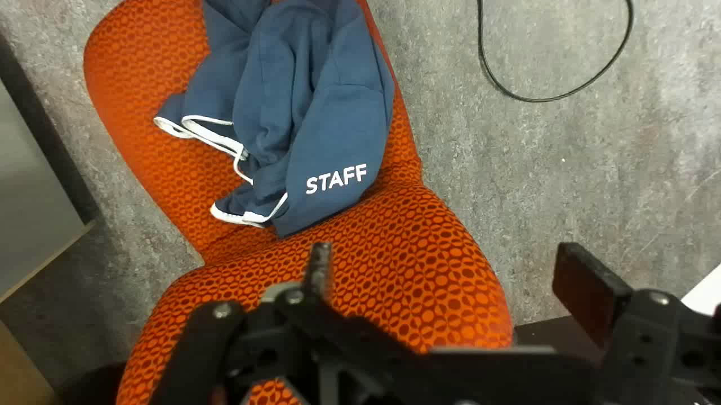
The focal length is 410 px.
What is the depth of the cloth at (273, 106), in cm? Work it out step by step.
Physical size ~ 32.8 cm
Edge pixels: (190, 83), (386, 137)
Apparent size = sqrt((386 - 190)**2 + (137 - 83)**2) = 203 px
Distance from the camera = focal length * physical size / apparent size = 410 * 32.8 / 203 = 66.2 cm
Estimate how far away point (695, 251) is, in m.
1.430
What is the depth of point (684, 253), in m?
1.432
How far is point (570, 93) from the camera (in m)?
1.210
